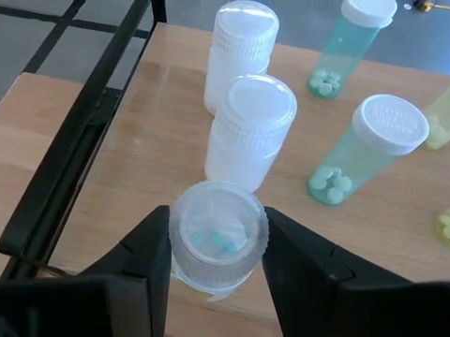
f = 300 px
### Out of the white ribbed cap at (389, 123) and the white bottle at (246, 23), which one is the farther away?
The white bottle.

### I'd like to know the width of the white ribbed cap at (389, 123).
26 mm.

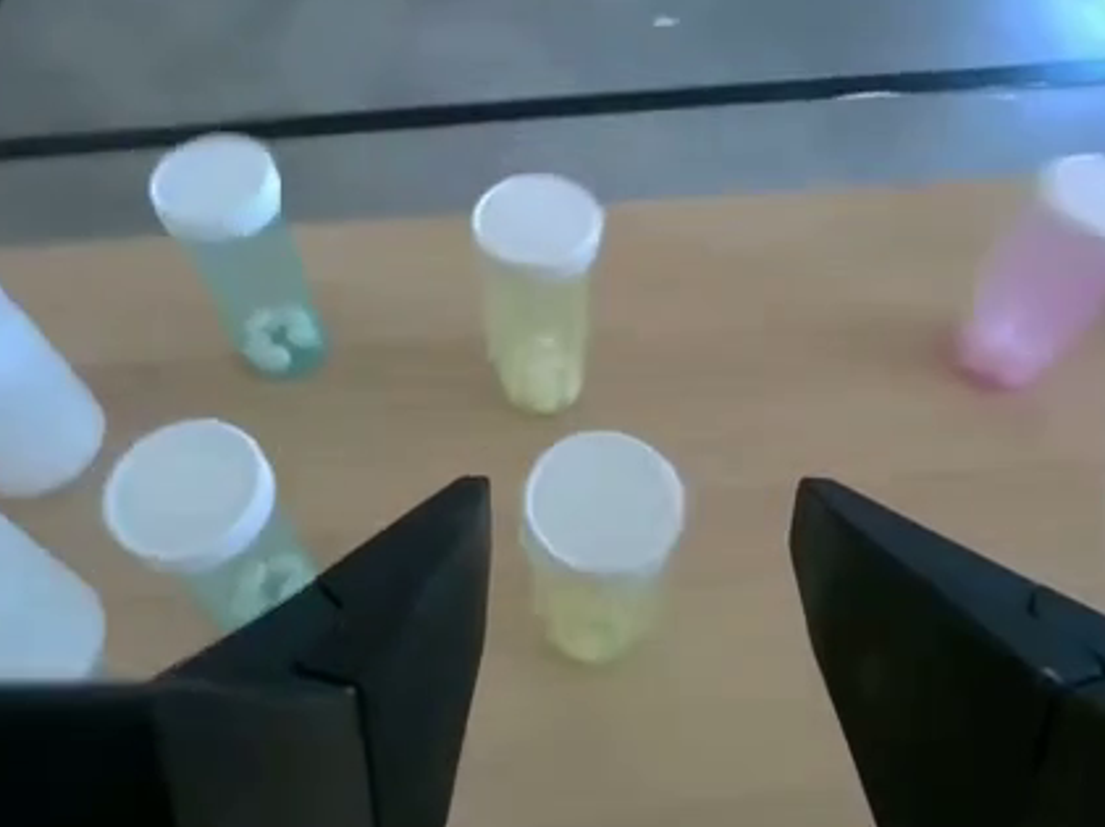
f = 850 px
### I'd like to know the width of the white cap at (213, 187).
28 mm.

